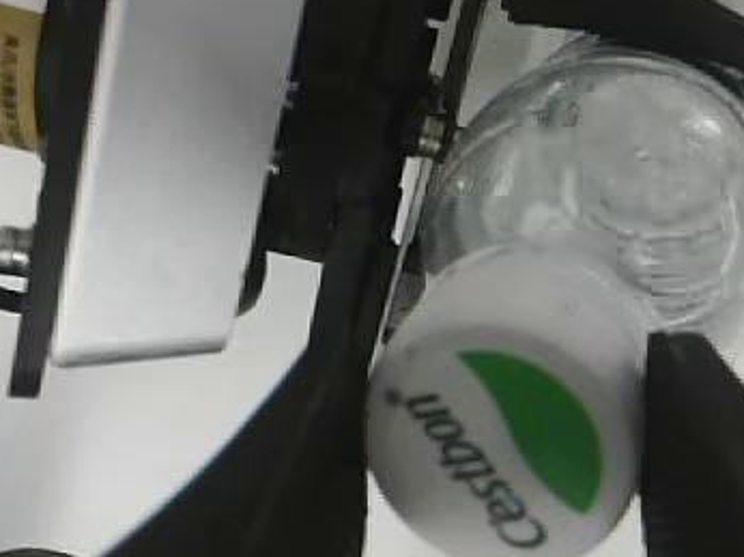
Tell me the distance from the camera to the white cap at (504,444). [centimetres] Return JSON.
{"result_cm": 11}
